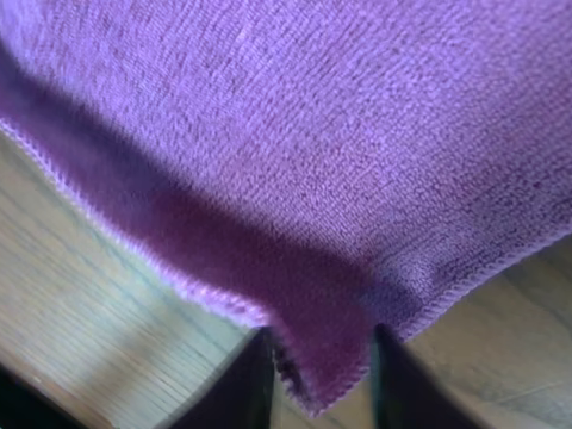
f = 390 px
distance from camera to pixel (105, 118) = 0.12 meters
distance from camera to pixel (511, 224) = 0.09 meters
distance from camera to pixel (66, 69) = 0.12 meters
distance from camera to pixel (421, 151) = 0.09 meters
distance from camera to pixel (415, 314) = 0.11 meters
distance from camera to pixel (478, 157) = 0.09 meters
